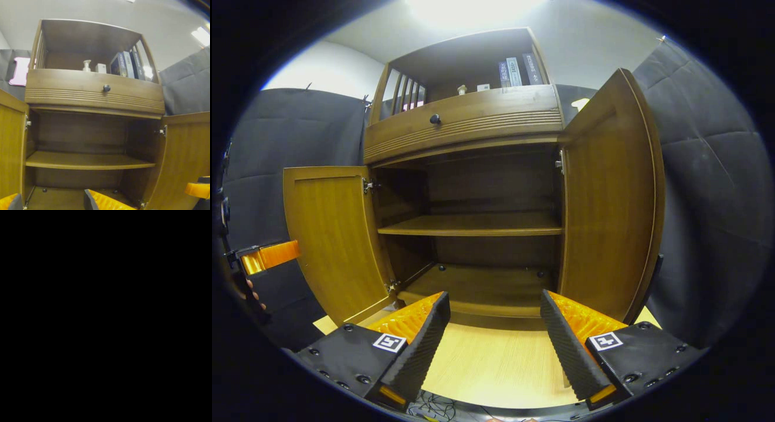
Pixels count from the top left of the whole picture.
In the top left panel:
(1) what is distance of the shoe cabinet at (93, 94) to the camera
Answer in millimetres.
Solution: 518 mm
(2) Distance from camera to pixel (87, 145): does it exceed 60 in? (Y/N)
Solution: N
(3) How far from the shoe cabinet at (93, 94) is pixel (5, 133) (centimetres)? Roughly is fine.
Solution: 35 cm
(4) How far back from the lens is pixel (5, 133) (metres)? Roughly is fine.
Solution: 0.26 m
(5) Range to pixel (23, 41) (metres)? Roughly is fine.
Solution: 2.31 m
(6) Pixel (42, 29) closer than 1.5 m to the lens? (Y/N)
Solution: Y
